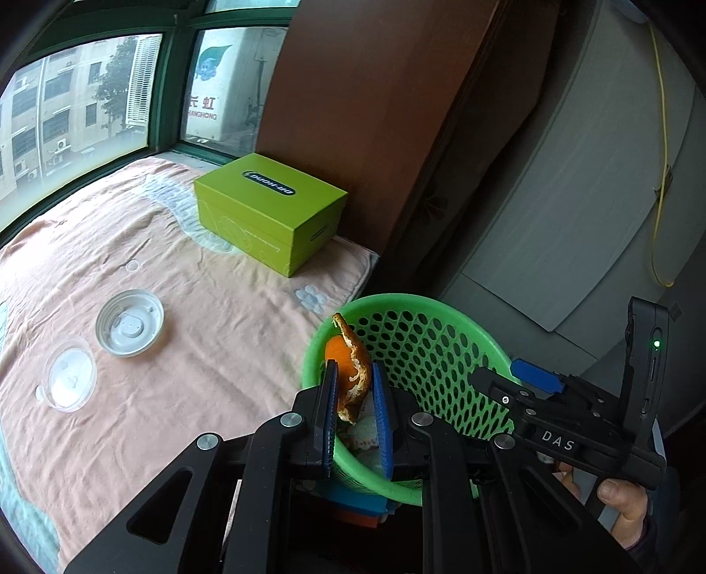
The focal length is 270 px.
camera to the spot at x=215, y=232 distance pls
I'd estimate 39.2 cm.
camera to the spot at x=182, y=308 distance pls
I'd estimate 28.6 cm.
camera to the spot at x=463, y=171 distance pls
I'd estimate 60.3 cm.
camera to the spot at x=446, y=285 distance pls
I'd estimate 72.8 cm.
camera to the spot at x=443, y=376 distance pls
I'd estimate 40.4 cm.
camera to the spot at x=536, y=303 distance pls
I'd estimate 63.9 cm.
